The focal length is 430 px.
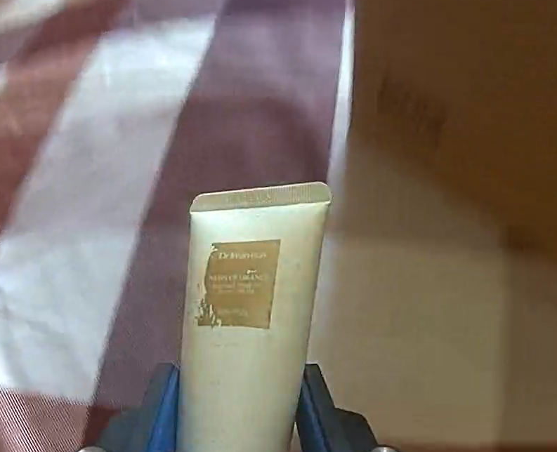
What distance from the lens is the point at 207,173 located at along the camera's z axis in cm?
27.3

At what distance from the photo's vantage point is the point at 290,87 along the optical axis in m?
0.304

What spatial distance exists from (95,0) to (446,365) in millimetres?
483

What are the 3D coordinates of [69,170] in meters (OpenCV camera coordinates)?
(-0.153, -0.043, 0.291)

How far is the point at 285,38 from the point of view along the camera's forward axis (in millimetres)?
331

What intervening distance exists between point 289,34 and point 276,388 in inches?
12.17

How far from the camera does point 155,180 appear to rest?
0.277m

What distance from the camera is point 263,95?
0.993 ft

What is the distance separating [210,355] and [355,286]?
0.142 m

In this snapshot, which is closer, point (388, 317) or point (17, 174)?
point (388, 317)

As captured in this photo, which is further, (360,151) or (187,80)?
(187,80)

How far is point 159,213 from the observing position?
0.265m

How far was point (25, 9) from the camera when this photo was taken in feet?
1.435

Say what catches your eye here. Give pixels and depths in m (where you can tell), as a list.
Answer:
- brown cardboard box (552, 71)
- cream tube (250, 331): 0.098 m

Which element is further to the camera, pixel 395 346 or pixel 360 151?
pixel 360 151

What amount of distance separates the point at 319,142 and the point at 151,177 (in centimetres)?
11.3

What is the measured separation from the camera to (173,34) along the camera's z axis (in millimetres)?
351

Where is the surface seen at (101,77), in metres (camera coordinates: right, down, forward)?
(-0.150, -0.132, 0.338)
